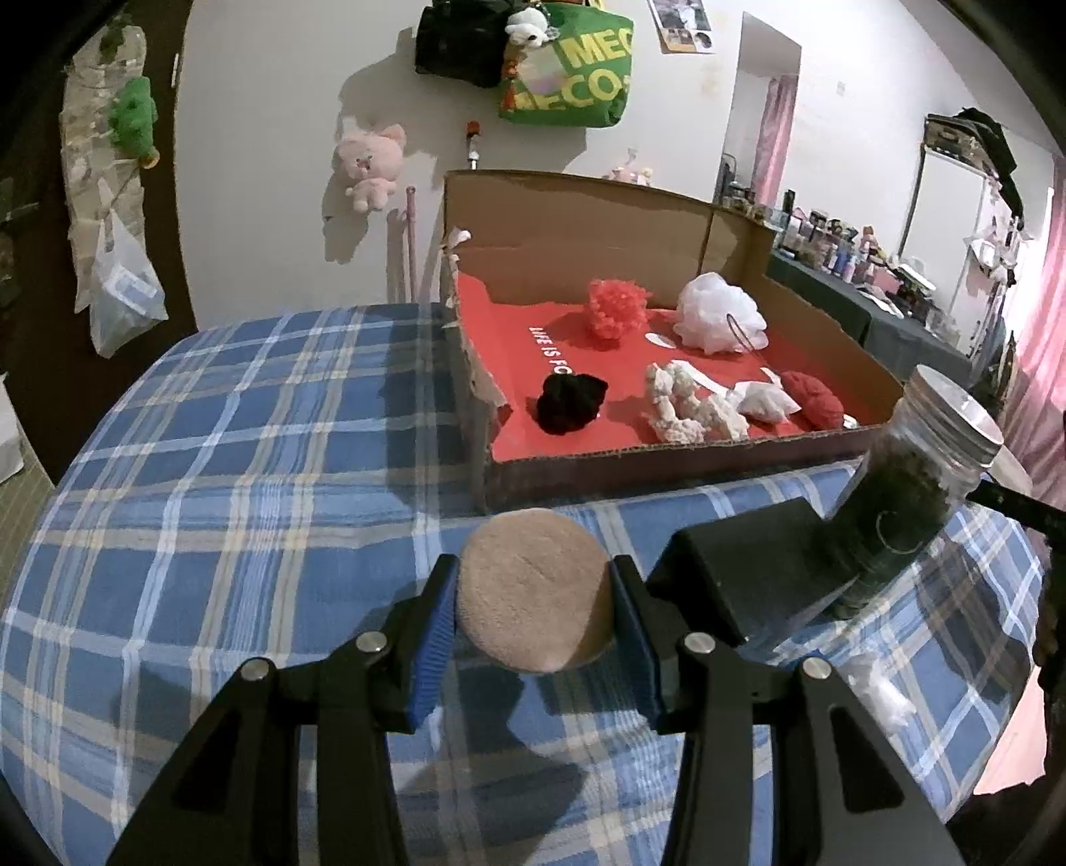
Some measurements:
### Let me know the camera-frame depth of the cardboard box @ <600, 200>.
33.4 centimeters.

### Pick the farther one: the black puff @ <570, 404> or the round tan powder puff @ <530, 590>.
The black puff.

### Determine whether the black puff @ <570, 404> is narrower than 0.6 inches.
No.

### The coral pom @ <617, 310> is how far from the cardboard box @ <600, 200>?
13.0 centimeters.

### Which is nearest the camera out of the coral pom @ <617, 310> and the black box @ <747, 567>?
The black box.

